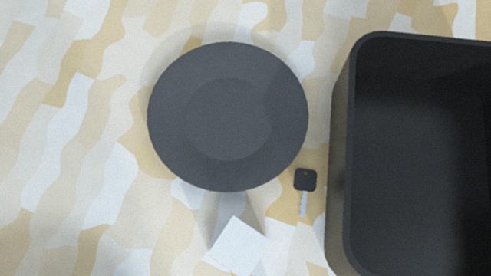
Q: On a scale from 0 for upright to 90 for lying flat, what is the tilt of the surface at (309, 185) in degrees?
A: Approx. 90°
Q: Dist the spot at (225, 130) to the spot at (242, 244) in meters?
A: Approx. 0.14 metres
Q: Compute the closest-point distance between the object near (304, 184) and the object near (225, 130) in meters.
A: Approx. 0.02 metres
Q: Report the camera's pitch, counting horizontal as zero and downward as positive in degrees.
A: Approx. 72°
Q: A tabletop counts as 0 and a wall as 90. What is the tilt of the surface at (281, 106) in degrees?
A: Approx. 24°
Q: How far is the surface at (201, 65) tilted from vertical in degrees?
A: Approx. 66°
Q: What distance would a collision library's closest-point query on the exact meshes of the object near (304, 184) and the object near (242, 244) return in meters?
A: Approx. 0.04 metres
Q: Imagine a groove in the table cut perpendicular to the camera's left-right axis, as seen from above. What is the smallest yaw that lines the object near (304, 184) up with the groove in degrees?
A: Approx. 6°
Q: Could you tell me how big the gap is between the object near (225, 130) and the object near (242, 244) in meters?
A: Approx. 0.03 metres
